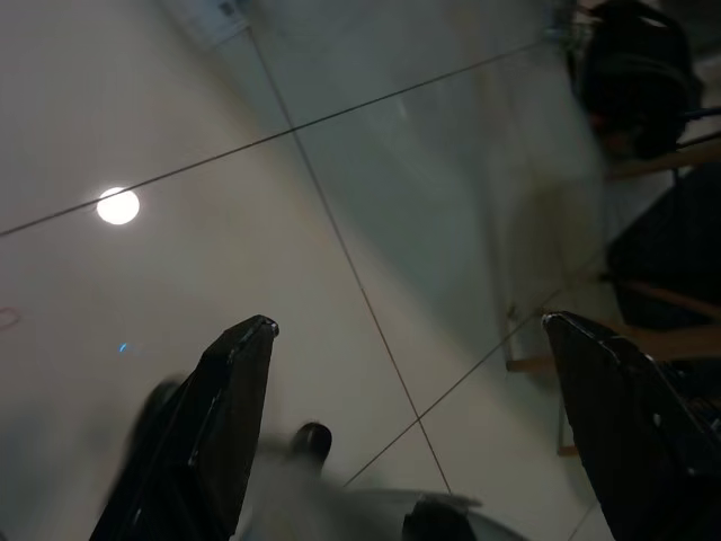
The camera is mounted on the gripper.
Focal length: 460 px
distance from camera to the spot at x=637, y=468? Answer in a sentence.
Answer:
From where the picture was taken, the spot at x=637, y=468 is about 7.5cm away.
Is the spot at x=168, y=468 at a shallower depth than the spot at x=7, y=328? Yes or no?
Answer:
Yes
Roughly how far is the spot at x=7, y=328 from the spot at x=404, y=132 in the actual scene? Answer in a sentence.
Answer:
The estimated distance from the spot at x=404, y=132 to the spot at x=7, y=328 is 75.1cm.
